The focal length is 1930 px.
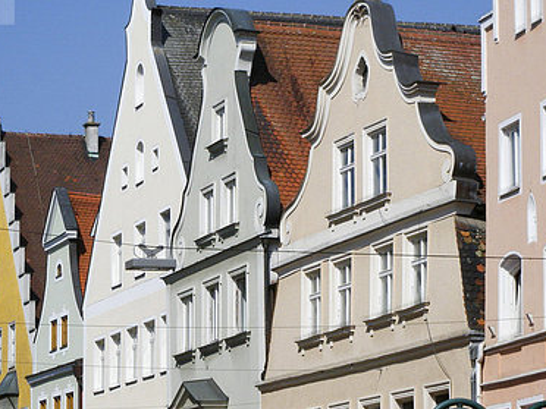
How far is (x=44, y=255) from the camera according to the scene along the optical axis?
66.0 metres

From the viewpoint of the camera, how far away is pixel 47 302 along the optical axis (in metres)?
62.3

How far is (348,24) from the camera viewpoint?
4154cm

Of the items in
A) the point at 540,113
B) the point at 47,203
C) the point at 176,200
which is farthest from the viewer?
the point at 47,203

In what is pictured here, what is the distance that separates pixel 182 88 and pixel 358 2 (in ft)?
40.6

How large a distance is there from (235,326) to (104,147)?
94.6 ft

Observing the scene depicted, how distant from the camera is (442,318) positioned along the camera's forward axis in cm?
3682

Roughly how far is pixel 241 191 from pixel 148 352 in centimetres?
808

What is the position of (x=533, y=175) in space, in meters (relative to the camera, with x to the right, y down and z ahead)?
(4.59, -0.52, 34.12)

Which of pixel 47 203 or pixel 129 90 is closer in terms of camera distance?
pixel 129 90

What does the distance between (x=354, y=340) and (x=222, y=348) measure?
692cm

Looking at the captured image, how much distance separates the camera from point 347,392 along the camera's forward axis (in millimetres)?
40589

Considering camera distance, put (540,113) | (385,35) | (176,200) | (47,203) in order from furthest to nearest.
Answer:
(47,203)
(176,200)
(385,35)
(540,113)

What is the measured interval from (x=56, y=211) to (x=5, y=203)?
7.40 metres

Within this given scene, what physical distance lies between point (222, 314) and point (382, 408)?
852 centimetres

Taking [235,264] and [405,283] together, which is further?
[235,264]

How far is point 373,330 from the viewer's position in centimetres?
3963

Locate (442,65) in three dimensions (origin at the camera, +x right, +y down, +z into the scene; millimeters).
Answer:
(3831, -3151, 43791)

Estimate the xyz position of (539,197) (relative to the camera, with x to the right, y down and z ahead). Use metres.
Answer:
(4.66, -0.13, 33.89)

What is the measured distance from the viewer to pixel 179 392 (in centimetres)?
4765

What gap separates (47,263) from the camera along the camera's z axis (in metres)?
63.2

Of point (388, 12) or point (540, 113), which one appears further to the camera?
point (388, 12)

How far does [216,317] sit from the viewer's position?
4715 cm
